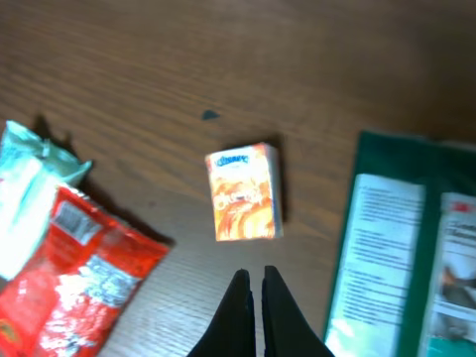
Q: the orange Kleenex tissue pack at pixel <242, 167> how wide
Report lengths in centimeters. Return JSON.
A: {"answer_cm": 5.4}
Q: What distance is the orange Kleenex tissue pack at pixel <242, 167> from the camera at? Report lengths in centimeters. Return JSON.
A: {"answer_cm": 26.2}
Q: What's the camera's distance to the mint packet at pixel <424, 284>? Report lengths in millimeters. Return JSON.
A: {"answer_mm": 251}
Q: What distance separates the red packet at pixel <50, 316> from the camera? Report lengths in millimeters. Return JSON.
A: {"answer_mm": 258}
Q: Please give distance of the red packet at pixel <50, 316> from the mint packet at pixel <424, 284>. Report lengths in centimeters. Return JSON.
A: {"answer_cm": 30.1}
